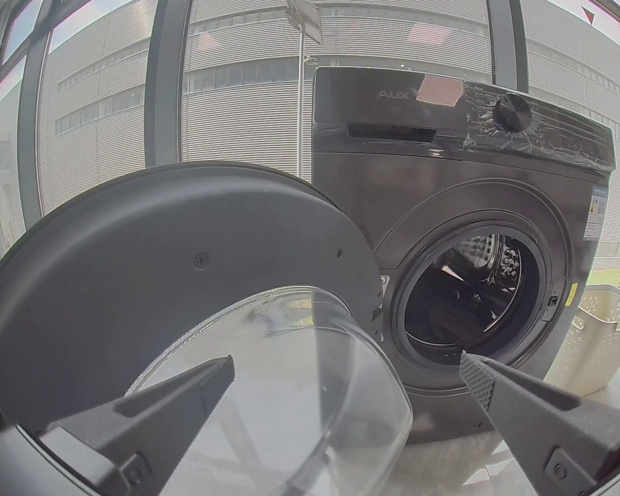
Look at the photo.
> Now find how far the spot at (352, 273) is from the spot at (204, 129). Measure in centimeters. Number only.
104.2
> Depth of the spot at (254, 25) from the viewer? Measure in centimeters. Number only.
78.6
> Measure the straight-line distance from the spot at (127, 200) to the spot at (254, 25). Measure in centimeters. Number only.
117.4
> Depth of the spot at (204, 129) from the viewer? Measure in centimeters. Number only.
96.2
